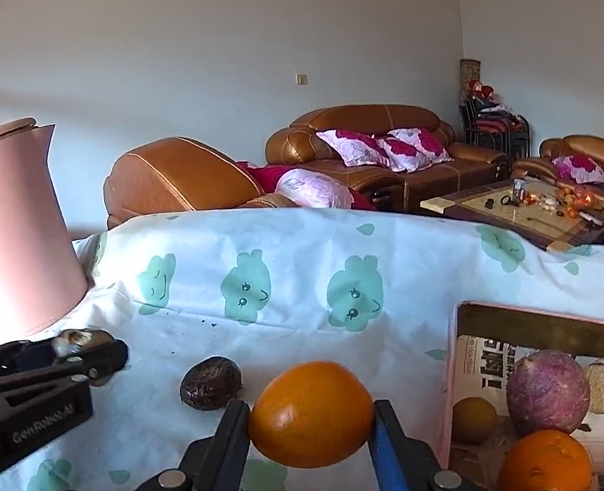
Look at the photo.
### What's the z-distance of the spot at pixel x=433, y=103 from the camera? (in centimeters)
367.8

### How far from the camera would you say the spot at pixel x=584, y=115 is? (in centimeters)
289.2

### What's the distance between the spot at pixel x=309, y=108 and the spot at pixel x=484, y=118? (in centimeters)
200.7

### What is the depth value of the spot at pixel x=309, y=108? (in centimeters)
282.3

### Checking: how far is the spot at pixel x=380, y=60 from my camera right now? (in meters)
3.122

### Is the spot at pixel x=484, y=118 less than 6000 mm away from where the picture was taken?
yes

